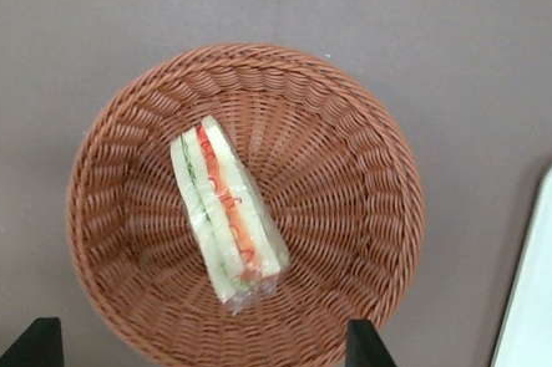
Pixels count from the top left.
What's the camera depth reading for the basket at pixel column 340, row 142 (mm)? Estimated at 426 millimetres.
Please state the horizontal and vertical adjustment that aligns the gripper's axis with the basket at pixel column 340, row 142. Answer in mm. You'd move 99 millimetres right and 34 millimetres up.
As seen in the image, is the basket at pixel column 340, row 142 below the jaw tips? No.
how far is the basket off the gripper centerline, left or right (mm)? 99 millimetres right, more or less.
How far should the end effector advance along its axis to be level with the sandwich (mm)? 188 millimetres forward.
